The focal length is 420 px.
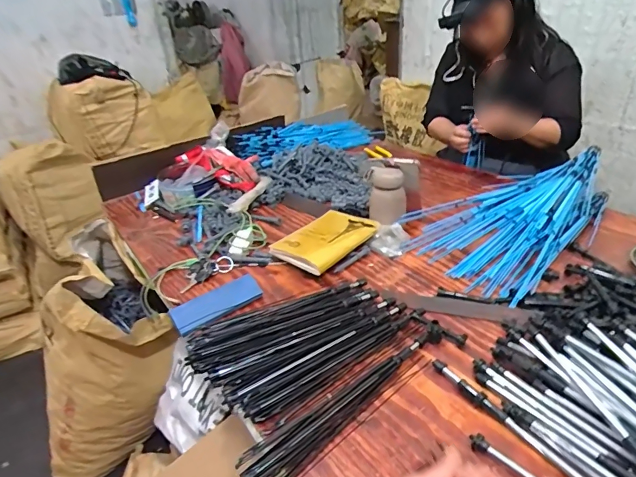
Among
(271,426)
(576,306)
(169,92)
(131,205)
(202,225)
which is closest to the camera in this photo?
(271,426)

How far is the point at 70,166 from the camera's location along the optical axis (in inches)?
57.84

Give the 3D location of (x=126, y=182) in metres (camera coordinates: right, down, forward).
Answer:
(-0.526, -0.154, 1.156)

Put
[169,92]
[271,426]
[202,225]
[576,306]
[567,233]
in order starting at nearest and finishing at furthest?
[271,426]
[576,306]
[567,233]
[202,225]
[169,92]

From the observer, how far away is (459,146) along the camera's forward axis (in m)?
1.236

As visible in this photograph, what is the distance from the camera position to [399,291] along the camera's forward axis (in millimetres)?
757

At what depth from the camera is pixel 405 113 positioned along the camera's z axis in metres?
2.021

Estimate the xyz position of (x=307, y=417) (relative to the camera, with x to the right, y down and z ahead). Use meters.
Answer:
(-0.014, 0.236, 0.554)

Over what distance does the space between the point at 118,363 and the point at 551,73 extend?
1.330 m

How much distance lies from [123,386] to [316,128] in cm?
99.3

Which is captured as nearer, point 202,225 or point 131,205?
point 202,225

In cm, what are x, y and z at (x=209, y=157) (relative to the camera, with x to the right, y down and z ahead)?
(-30.0, -22.3, 115.9)

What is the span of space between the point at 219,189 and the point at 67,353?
533 mm

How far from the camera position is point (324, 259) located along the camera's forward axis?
80.2 cm

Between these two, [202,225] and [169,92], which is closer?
[202,225]

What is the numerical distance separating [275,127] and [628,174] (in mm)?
1295

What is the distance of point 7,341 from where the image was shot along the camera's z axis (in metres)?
1.588

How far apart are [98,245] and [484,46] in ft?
3.832

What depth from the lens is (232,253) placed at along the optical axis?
0.878 metres

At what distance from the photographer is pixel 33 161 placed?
1420mm

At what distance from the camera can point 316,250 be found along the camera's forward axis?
2.729 feet

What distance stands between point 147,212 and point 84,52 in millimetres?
1019

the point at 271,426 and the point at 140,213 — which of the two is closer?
the point at 271,426
